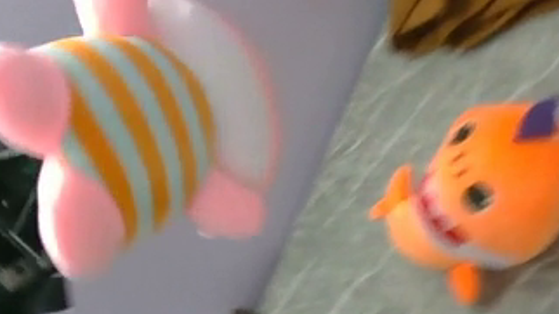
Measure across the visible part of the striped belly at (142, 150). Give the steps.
Physical span ≈ 8.0 cm
Edges: (116, 39), (160, 227)
Apparent span = sqrt((160 - 116)^2 + (227 - 39)^2) = 193 px
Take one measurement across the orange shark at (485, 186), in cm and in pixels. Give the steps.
Physical span ≈ 10.7 cm
Edges: (444, 138), (541, 252)
Apparent span = sqrt((541 - 444)^2 + (252 - 138)^2) = 150 px
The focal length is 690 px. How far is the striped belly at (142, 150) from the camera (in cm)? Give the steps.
Distance = focal length * physical span / apparent span = 690 * 8.0 / 193 = 28.6 cm
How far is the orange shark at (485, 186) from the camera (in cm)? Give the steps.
Distance = focal length * physical span / apparent span = 690 * 10.7 / 150 = 49.2 cm
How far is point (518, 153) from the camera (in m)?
0.456
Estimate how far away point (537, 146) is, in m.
0.454
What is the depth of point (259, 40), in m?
0.757
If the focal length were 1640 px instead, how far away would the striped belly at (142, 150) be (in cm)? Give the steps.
Distance = focal length * physical span / apparent span = 1640 * 8.0 / 193 = 68.0 cm
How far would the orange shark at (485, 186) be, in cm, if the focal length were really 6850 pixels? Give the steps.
Distance = focal length * physical span / apparent span = 6850 * 10.7 / 150 = 488.6 cm
